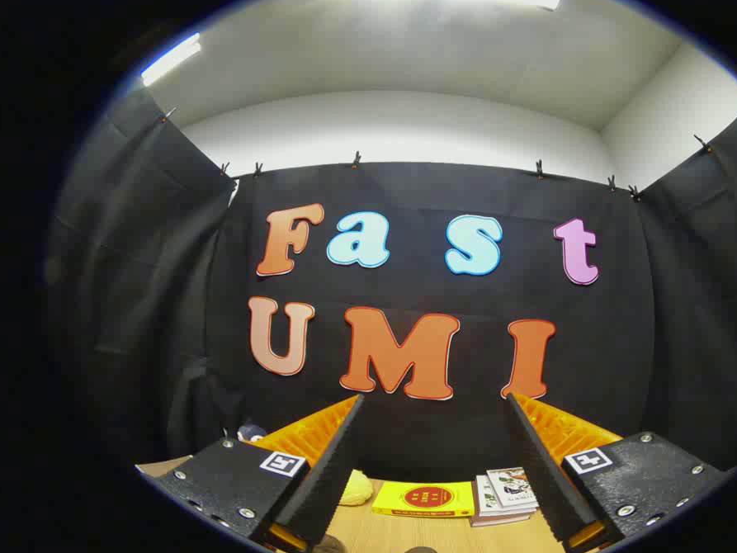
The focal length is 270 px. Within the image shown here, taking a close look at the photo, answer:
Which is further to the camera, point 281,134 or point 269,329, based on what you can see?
point 281,134

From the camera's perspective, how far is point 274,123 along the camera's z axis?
5.740 feet

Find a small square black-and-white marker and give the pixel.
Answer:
(283, 463)

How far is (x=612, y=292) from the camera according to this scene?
0.641 metres

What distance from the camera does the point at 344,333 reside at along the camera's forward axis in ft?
2.921

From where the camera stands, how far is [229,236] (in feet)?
4.089

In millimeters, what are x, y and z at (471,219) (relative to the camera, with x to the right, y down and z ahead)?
(350, -231, 874)

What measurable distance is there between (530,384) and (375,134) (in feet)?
5.803

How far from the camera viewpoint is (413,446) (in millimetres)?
710

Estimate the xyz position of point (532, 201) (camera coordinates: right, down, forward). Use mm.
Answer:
(588, -332, 833)

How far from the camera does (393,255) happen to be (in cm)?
92.2

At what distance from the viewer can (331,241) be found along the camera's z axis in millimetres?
1020

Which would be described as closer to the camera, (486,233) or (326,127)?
(486,233)

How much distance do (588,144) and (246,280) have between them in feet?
8.079

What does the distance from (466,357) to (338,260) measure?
0.581 metres

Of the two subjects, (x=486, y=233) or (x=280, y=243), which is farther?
(x=280, y=243)

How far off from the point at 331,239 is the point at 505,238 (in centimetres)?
63.4

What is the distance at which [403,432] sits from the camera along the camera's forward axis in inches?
28.92

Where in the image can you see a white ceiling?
[431,53]
